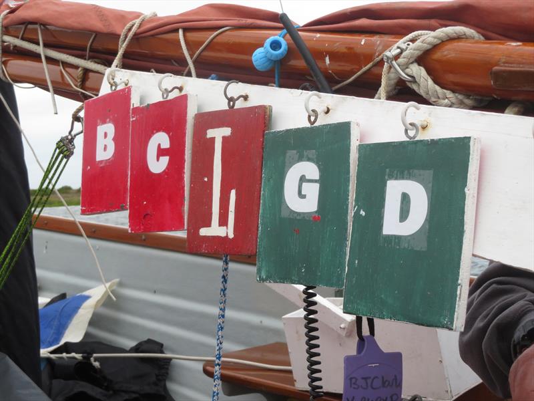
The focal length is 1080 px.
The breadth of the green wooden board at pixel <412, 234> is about 16cm.
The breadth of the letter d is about 6cm.
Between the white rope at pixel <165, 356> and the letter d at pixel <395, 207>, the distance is 203cm.
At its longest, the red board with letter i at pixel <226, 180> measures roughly 22cm.
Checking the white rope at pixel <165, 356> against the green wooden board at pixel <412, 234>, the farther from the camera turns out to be the white rope.
